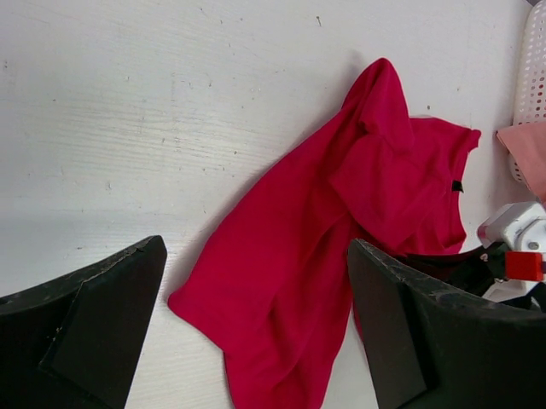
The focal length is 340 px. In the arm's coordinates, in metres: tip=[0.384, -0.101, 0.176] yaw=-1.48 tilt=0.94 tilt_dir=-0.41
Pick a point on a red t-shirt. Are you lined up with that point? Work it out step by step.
Red t-shirt: at (266, 291)
Where the gripper would land if it went straight down: (158, 213)
Gap right in the image ≈ 0.096 m
Gap up in the image ≈ -0.081 m
Image right, in the arm's axes = (cos(yaw), sin(yaw)) = (cos(-1.48), sin(-1.48)) = (0.091, -0.996)
Image up, in the arm's axes = (-sin(yaw), cos(yaw)) = (0.996, 0.091)
Move = gap right × image right + gap up × image up = 0.096 × (0.091, -0.996) + (-0.081) × (0.996, 0.091) = (-0.072, -0.103) m
New position = tip + move = (0.384, -0.101) + (-0.072, -0.103) = (0.312, -0.204) m
Length of the move = √((-0.072)² + (-0.103)²) = 0.126 m
Lined up (within 0.02 m)? 0.126 ≥ 0.02, so no
